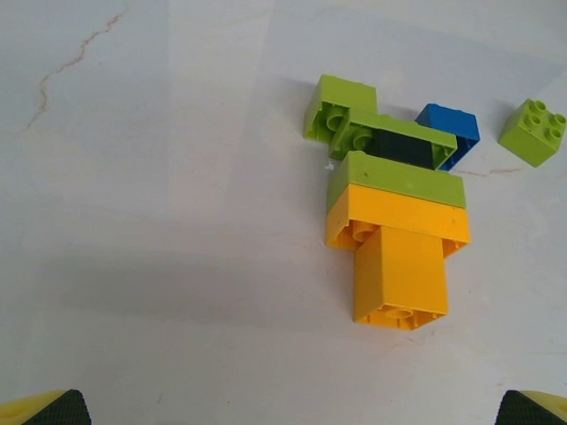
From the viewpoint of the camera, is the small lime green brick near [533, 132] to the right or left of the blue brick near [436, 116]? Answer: right
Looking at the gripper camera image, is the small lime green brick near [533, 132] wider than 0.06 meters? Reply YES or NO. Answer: NO
